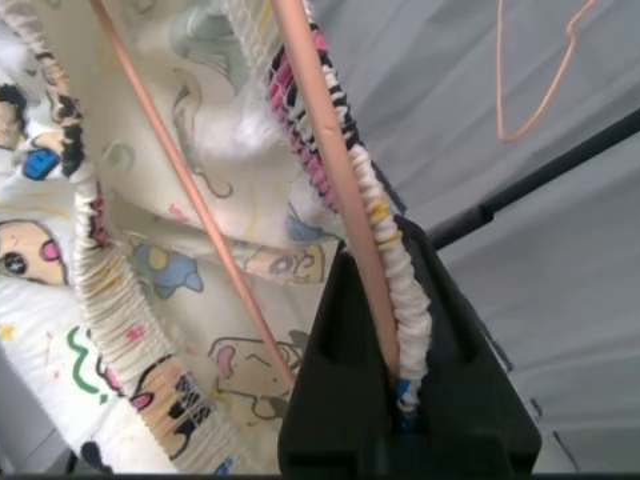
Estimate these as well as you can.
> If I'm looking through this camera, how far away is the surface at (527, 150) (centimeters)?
Looks like 112.0 centimeters.
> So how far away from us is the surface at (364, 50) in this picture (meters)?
Close to 1.388 meters.
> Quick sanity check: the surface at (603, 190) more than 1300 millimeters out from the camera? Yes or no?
no
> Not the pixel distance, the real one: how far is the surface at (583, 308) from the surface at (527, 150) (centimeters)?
My estimate is 48.8 centimeters.
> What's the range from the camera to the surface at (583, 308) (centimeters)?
Estimated at 119.3 centimeters.
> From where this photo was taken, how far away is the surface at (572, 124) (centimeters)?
101.6 centimeters.
